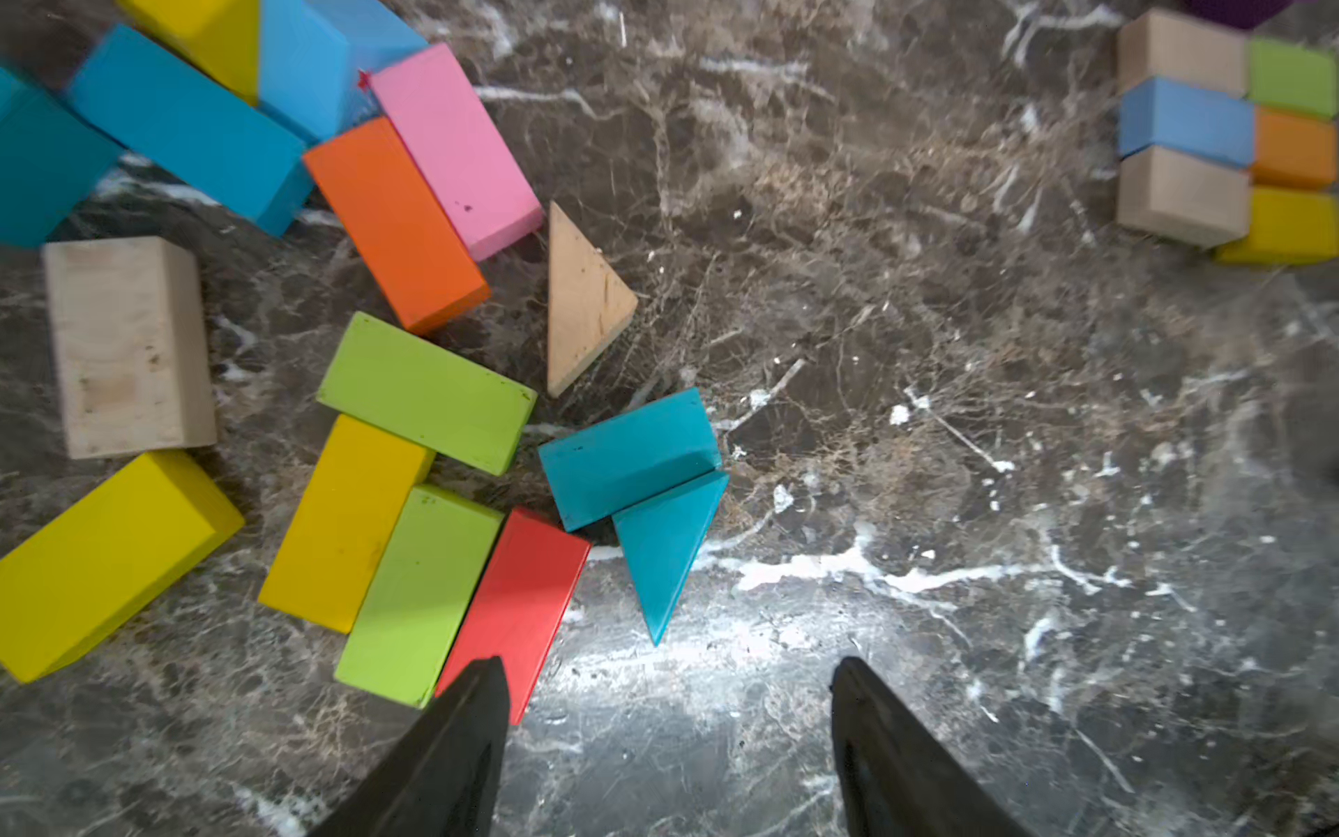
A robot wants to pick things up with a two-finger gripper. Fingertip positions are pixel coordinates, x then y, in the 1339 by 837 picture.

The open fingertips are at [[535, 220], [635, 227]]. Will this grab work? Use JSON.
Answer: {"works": false, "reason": "slips"}

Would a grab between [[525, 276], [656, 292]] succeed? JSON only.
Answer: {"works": true}

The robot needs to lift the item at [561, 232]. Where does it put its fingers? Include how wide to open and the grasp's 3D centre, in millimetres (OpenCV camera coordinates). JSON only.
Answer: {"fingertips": [[521, 313], [658, 319]], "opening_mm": 49, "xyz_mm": [-26, -35, 171]}

